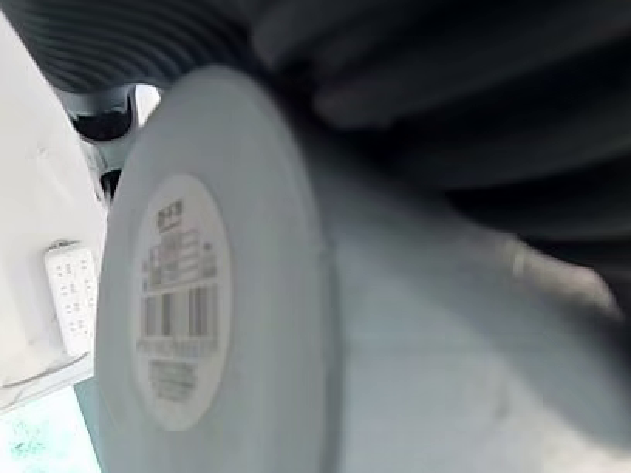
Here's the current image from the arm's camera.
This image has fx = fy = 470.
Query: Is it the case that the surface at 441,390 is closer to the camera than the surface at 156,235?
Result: Yep
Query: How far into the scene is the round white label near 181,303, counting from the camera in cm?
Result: Approx. 7.7 cm
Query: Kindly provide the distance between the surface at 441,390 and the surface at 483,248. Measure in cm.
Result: Approx. 2.1 cm
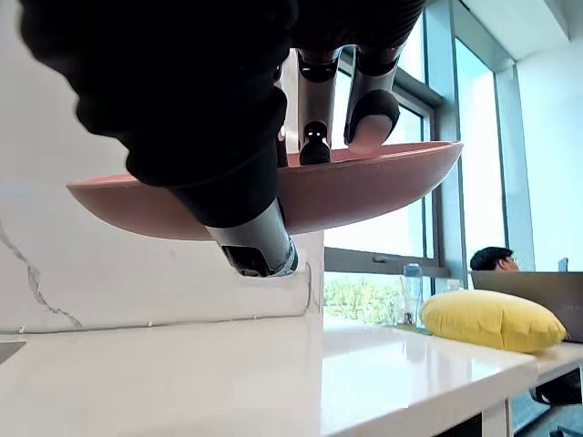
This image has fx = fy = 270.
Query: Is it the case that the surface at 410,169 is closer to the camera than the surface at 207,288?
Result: Yep
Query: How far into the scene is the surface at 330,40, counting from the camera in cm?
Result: Approx. 8.5 cm
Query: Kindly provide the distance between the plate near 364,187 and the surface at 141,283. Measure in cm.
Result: Approx. 51.6 cm
